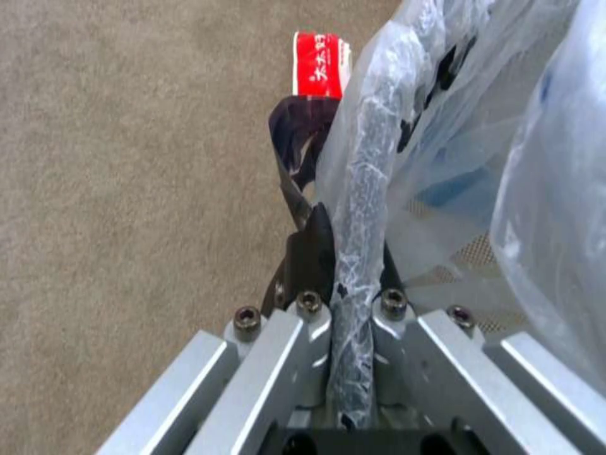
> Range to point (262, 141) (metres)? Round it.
approximately 0.48 m
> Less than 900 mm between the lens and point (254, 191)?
yes
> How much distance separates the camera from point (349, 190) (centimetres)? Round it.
approximately 11 cm
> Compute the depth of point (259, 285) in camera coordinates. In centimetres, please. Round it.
approximately 41 cm
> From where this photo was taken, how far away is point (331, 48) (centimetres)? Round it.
approximately 50 cm
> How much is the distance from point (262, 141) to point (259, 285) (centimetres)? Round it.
approximately 17 cm
